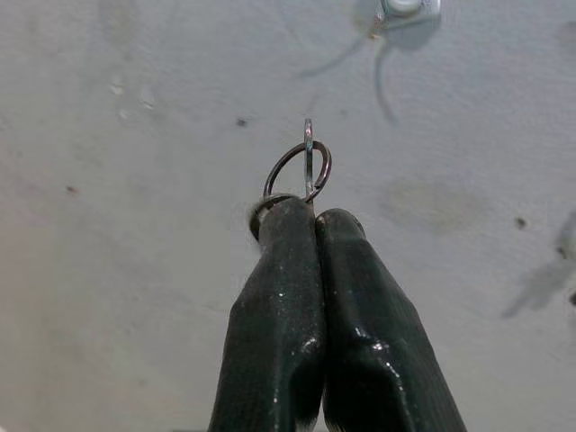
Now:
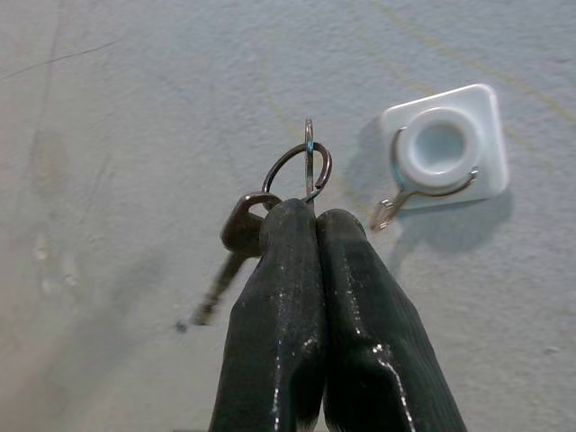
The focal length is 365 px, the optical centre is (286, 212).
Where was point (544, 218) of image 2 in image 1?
[456, 27]
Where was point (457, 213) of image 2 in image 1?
[415, 28]
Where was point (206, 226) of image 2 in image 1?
[261, 51]
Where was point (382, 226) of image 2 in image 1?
[375, 37]
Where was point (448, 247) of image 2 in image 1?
[409, 47]
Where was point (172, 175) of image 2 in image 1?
[233, 18]
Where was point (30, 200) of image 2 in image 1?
[102, 46]
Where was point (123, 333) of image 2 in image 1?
[197, 135]
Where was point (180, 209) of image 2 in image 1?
[240, 41]
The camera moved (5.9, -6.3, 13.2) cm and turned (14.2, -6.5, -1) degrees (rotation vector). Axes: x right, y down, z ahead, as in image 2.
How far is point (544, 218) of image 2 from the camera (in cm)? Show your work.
In image 1: (456, 27)
Lens distortion: small
With the camera's turn undone = (456, 27) rotated by (-14.2, 6.5, 1) degrees = (494, 126)
Shift in y = 126 - 218 = -92 px
Pixels from centre = 126 - 212 = -86 px
Depth = (focal length * move down - pixels from centre * move ahead) / shift = (365 * (-6.3) - (-86) * 13.2) / (-92) = (-2299.5 - (-1135.2)) / (-92) = -1164.3 / (-92) = 12.7 cm
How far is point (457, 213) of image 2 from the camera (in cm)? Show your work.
In image 1: (415, 28)
Lens distortion: small
With the camera's turn undone = (415, 28) rotated by (-14.2, 6.5, 1) degrees = (452, 128)
Shift in y = 128 - 213 = -85 px
Pixels from centre = 128 - 212 = -84 px
Depth = (focal length * move down - pixels from centre * move ahead) / shift = (365 * (-6.3) - (-84) * 13.2) / (-85) = (-2299.5 - (-1108.8)) / (-85) = -1190.7 / (-85) = 14.0 cm
